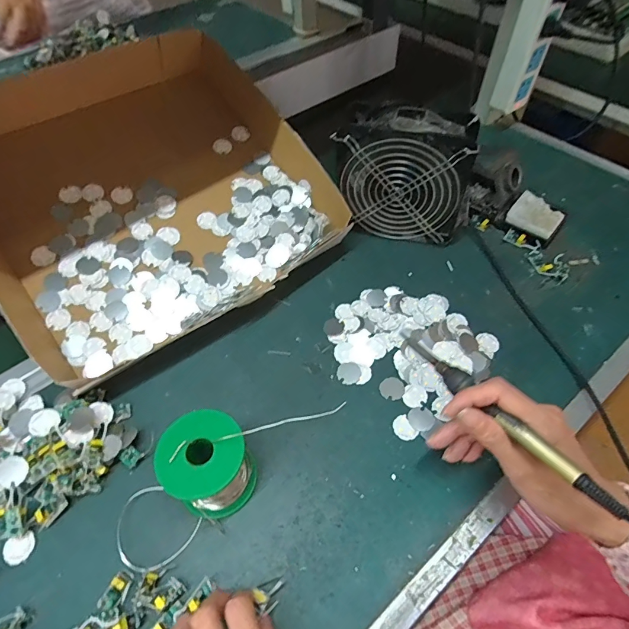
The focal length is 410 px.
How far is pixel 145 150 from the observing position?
28.06 inches

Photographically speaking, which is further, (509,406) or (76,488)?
(76,488)

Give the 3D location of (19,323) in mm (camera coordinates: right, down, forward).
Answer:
(-288, 9, 396)

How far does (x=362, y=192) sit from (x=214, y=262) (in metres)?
0.200

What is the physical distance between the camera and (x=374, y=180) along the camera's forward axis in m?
0.475

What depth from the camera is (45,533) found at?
13.77 inches

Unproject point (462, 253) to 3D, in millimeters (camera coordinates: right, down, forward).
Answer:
(187, -78, 513)

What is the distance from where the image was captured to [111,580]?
1.047 ft

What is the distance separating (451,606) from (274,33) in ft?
3.604

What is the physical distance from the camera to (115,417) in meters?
0.399

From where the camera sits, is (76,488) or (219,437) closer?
(219,437)

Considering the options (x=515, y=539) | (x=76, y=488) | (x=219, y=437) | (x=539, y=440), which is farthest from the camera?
(x=515, y=539)

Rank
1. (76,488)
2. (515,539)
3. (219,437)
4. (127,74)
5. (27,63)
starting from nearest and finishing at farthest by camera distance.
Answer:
(219,437) < (76,488) < (515,539) < (127,74) < (27,63)

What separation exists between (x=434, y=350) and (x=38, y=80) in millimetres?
592

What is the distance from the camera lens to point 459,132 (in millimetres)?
427

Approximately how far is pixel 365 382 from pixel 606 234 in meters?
0.389

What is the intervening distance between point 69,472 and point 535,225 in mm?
575

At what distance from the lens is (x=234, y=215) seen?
1.716 feet

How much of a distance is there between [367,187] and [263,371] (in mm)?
248

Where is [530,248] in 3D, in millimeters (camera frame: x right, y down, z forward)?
(274, -84, 515)

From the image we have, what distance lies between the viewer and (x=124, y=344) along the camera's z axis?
44.8 cm

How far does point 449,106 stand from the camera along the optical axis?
0.951 metres

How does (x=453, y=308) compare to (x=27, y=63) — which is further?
(x=27, y=63)
